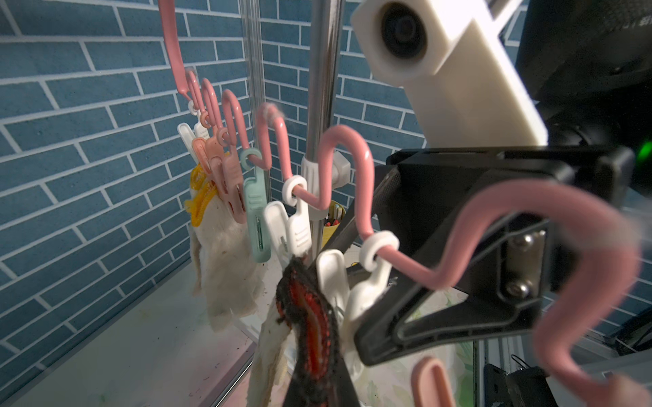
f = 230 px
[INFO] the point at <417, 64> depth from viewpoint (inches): 2.9
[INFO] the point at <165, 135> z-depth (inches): 19.2
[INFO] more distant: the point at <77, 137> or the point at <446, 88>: point at <77, 137>
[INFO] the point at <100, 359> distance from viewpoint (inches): 16.9
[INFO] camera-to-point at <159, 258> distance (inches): 22.3
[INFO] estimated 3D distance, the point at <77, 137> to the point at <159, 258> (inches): 11.6
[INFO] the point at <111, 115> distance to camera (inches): 15.6
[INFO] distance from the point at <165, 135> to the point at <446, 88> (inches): 22.1
